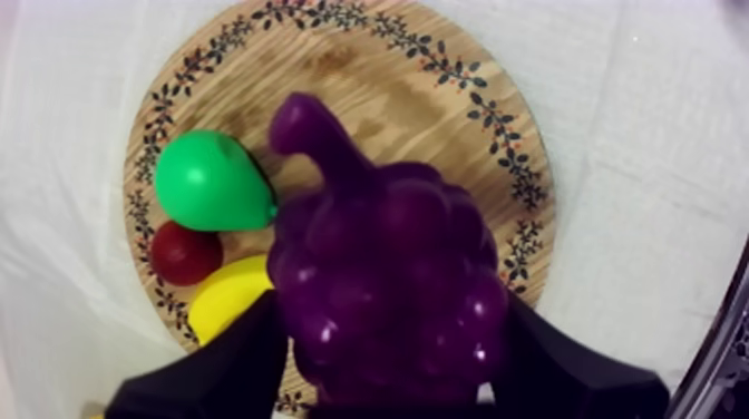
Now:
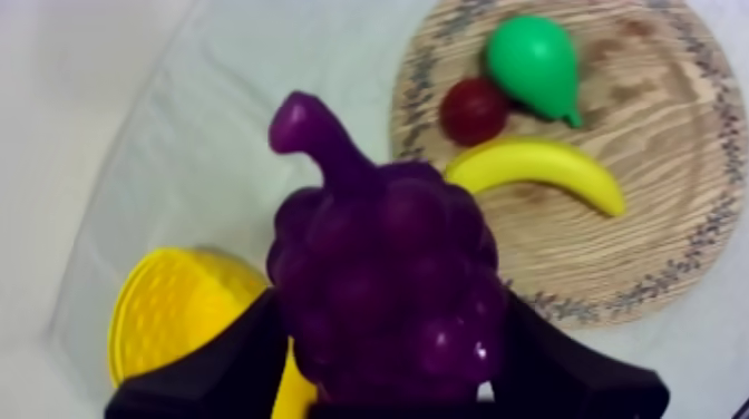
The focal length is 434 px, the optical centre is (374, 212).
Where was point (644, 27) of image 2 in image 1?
[341, 55]
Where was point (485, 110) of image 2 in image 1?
[185, 253]
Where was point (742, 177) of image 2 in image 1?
[545, 192]
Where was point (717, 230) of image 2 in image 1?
[526, 270]
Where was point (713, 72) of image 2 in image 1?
[456, 68]
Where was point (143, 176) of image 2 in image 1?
[27, 353]
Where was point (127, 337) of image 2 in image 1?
out of view
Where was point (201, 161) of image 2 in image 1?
[52, 334]
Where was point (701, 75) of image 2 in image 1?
[438, 80]
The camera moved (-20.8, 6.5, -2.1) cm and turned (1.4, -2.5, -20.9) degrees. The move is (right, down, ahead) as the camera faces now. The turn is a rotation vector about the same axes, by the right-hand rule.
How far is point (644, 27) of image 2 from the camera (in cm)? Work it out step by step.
In image 1: (341, 55)
Lens distortion: too large to triangulate
Estimated depth ≈ 29.5 cm
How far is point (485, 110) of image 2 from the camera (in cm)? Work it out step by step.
In image 1: (185, 253)
Lens distortion: too large to triangulate
Estimated depth ≈ 30.8 cm
